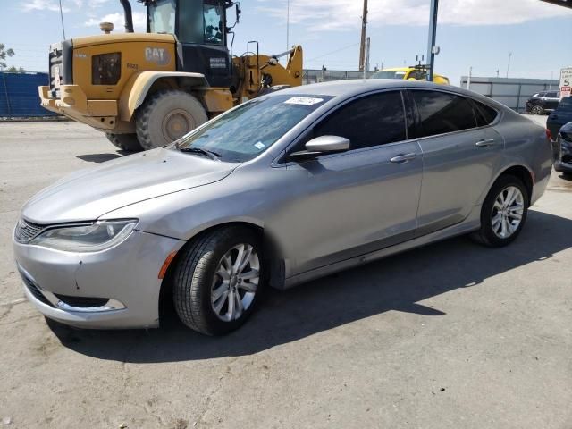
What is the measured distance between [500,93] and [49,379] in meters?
35.3

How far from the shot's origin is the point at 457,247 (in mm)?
4863

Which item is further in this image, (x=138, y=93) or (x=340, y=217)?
(x=138, y=93)

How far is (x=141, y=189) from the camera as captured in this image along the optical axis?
9.97ft

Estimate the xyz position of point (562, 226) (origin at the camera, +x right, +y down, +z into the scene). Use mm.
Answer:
(3101, 135, 5598)

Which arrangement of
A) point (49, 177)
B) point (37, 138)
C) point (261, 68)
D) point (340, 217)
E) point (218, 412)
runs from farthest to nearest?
1. point (37, 138)
2. point (261, 68)
3. point (49, 177)
4. point (340, 217)
5. point (218, 412)

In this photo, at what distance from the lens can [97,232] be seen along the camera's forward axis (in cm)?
281

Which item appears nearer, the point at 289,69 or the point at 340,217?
the point at 340,217

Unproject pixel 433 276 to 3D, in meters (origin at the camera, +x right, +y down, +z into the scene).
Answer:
(1.22, 0.52, 4.15)

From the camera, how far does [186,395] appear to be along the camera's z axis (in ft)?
8.57

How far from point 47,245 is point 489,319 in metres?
2.87

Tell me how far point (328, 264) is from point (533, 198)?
2.66m

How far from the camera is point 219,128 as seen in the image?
4.21m

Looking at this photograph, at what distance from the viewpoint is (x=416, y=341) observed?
3131 millimetres

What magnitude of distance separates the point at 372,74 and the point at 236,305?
965 inches

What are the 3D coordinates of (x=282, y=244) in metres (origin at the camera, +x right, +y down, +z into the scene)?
(-0.02, 0.20, 3.32)

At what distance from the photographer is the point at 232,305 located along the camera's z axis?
126 inches

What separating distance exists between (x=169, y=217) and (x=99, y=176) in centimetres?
92

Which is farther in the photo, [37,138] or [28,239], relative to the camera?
[37,138]

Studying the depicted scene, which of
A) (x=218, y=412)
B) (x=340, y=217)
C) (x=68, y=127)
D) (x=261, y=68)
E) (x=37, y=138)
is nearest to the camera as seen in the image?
(x=218, y=412)

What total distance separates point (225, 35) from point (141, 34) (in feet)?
5.85

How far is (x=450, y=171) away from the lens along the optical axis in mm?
4199

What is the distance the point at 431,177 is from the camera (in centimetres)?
407
